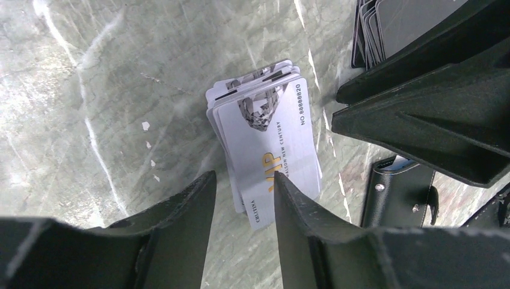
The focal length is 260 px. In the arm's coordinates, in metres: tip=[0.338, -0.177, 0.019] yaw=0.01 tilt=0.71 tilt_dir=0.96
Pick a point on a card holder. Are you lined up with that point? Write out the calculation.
Card holder: at (400, 194)
Spot straight below the gripper: (243, 176)
Gap right in the picture ≈ 0.149 m
Gap up in the picture ≈ -0.046 m
Picture right, in the arm's axes = (cos(yaw), sin(yaw)) = (cos(0.01), sin(0.01)) = (1.000, 0.010)
Picture up, in the arm's axes = (-sin(yaw), cos(yaw)) = (-0.010, 1.000)
Move = gap right × picture right + gap up × picture up = 0.149 × (1.000, 0.010) + (-0.046) × (-0.010, 1.000) = (0.149, -0.045) m
Goal = tip + move = (0.338, -0.177) + (0.149, -0.045) = (0.487, -0.222) m
Length of the move = √(0.149² + (-0.045)²) = 0.156 m
Lined up (within 0.02 m)? 0.156 ≥ 0.02, so no
